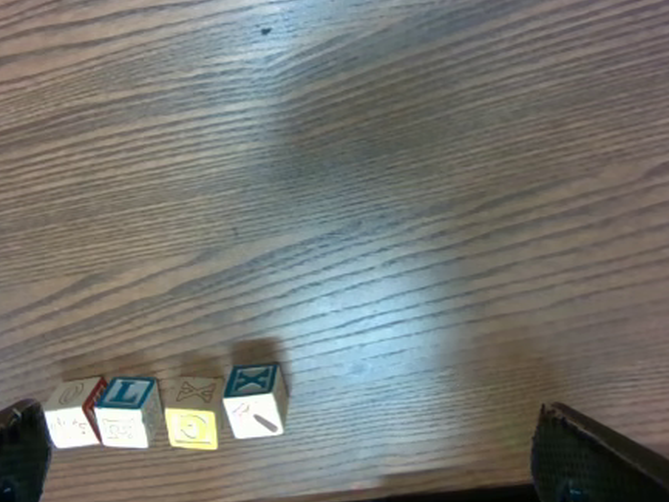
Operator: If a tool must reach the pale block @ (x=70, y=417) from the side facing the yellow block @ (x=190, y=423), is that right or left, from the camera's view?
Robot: right
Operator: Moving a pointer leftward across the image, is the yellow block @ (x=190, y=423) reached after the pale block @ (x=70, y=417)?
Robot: no
